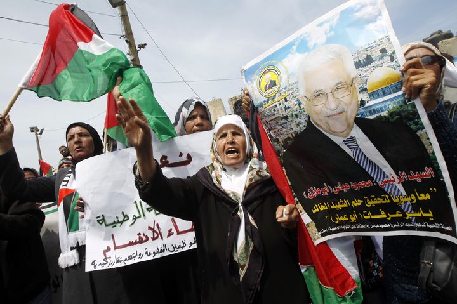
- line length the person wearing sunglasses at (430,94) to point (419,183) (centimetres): 33.3
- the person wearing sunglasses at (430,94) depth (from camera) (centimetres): 114.8
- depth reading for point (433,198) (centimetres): 117.5
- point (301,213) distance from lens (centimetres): 148.7
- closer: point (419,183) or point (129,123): point (419,183)
